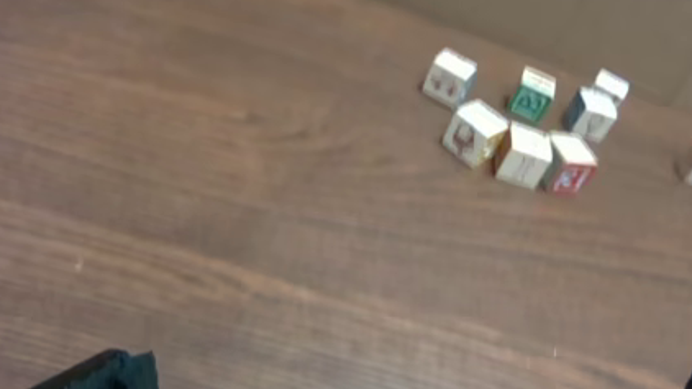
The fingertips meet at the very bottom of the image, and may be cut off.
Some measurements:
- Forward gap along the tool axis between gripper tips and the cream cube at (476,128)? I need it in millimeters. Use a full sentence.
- Along the tool axis, the cream cube at (476,128) sits beyond the tool tip by 270 mm.
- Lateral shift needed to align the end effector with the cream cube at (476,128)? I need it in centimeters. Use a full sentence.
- The lateral shift required before the jaws line up with the cream cube at (476,128) is 5.0 cm right.
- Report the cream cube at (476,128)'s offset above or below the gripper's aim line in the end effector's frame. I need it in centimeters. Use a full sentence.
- For the arm to point straight at the cream cube at (476,128), its up/down shift in the gripper's frame is 4.6 cm down.
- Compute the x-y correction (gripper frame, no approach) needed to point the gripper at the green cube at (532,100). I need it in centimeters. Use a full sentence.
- Aligning the claw with the green cube at (532,100) in the gripper's frame takes 10.8 cm right and 5.3 cm down.
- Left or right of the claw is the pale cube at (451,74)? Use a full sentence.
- With the gripper as reference, the pale cube at (451,74) sits to the right.
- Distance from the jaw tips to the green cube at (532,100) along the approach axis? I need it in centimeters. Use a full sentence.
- For the fingertips to be even with the green cube at (532,100), the arm must advance 36.1 cm.
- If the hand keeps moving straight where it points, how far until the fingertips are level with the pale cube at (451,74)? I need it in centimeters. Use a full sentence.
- Looking down the gripper's axis, the fingertips are behind the pale cube at (451,74) by 33.6 cm.
